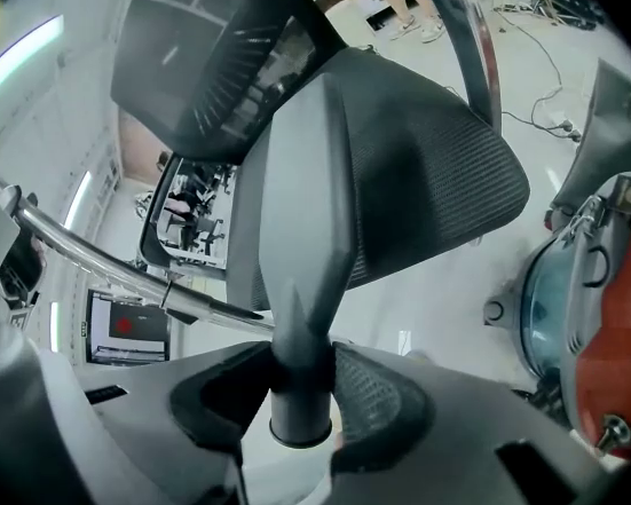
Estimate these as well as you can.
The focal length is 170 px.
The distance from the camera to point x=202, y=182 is two hundred eleven centimetres.
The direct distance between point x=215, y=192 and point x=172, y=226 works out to two hundred two centimetres.
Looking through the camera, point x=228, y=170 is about two hundred thirty-eight centimetres away.
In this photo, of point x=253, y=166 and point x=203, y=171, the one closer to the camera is point x=253, y=166.
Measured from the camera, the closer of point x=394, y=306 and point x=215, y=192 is point x=394, y=306.
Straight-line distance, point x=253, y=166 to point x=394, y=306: fifty-nine centimetres.
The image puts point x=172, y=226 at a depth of one hundred sixty-five centimetres.
